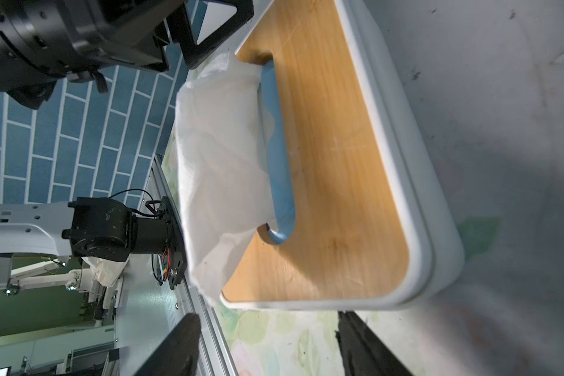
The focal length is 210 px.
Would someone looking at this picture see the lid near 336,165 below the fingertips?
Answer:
No.
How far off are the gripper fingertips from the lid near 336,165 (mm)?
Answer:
Something like 71 millimetres.
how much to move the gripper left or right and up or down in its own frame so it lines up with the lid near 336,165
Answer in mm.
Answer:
Go 30 millimetres right and 58 millimetres up.
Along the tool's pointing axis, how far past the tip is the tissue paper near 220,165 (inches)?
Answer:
The tissue paper near 220,165: 1.5 inches.
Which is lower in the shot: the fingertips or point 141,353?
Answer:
Point 141,353 is lower in the shot.
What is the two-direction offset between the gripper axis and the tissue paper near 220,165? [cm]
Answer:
Shift 2.2 centimetres left and 5.4 centimetres up.
